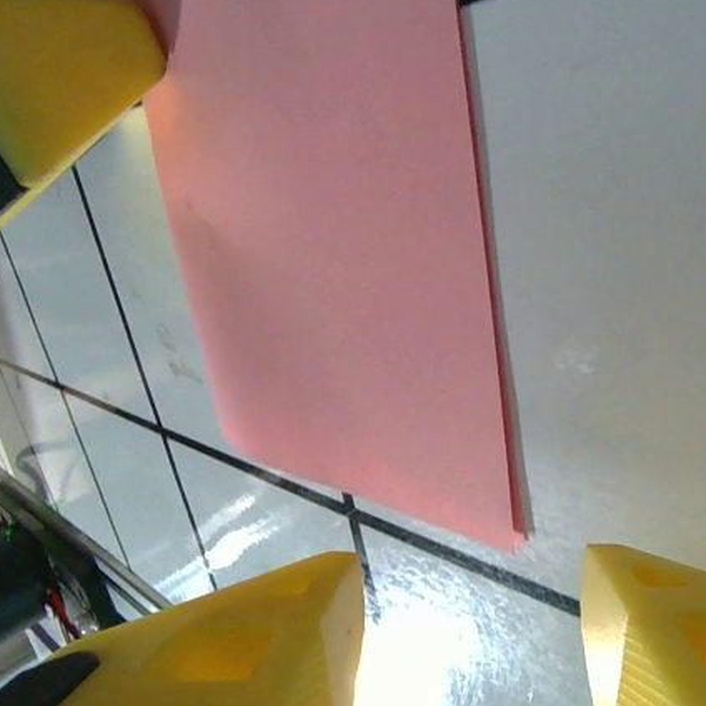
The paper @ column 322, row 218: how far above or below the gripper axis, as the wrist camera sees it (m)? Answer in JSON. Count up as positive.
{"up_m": 0.04}
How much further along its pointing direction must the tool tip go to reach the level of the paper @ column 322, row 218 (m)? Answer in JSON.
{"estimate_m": 0.05}
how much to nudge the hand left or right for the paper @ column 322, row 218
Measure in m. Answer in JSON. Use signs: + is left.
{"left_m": 0.03}
